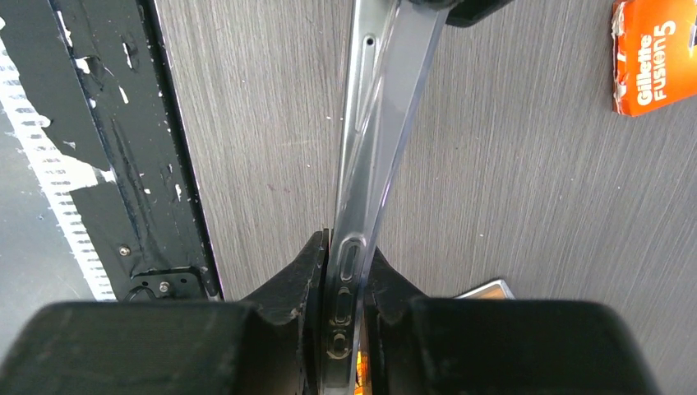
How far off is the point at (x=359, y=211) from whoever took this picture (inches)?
The point at (x=359, y=211) sits about 3.2 in away.

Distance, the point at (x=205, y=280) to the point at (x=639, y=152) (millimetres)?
477 mm or so.

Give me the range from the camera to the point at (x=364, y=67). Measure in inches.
Estimated at 2.7 in.

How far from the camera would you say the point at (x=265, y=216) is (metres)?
The point at (x=265, y=216) sits about 0.360 m away.

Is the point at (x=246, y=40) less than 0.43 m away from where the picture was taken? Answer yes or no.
yes

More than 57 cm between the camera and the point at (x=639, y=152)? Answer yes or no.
no

